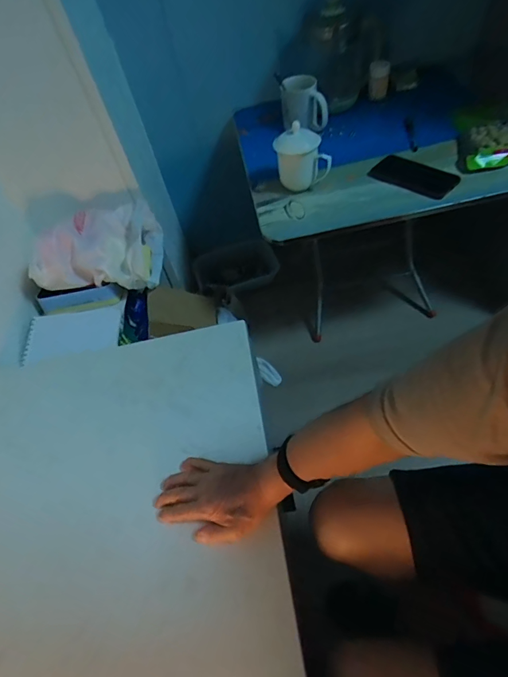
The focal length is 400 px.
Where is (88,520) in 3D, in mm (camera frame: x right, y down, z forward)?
(-238, 261, 574)

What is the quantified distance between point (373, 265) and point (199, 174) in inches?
26.73

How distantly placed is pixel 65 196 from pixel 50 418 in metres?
0.557

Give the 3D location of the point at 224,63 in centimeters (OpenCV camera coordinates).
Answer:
(-7.4, -68.7, 99.9)

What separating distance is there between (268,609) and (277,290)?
1.150 metres

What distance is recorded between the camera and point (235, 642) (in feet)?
1.534

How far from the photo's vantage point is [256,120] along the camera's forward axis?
1.095 metres

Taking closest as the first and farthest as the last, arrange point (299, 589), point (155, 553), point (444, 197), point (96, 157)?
point (155, 553) < point (299, 589) < point (444, 197) < point (96, 157)

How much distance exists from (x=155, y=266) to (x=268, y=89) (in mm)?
539

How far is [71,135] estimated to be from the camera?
2.834ft

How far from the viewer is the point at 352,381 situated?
4.122 feet

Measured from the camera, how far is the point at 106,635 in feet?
1.623

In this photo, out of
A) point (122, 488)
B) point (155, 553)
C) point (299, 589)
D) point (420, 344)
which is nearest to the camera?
point (155, 553)

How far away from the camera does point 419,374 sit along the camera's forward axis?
1.078 feet

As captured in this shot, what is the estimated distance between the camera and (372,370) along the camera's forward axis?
126.0 cm

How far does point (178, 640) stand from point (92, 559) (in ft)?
0.511

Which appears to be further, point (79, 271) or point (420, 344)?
point (420, 344)

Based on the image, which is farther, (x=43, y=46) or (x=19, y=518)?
(x=43, y=46)

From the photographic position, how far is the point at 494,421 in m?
0.277

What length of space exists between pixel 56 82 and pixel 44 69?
28 mm

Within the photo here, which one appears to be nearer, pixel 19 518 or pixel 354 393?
pixel 19 518

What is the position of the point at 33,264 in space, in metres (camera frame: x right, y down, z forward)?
(-0.472, -0.159, 0.857)

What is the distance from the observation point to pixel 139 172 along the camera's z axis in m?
1.333
